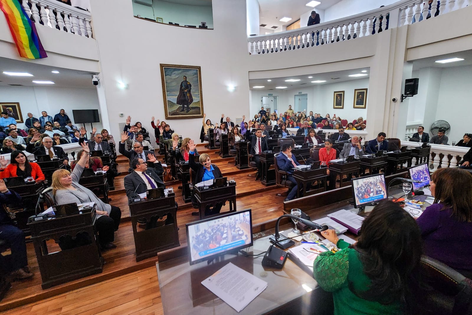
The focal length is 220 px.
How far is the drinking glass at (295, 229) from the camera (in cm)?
204.3
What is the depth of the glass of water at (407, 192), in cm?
270.5
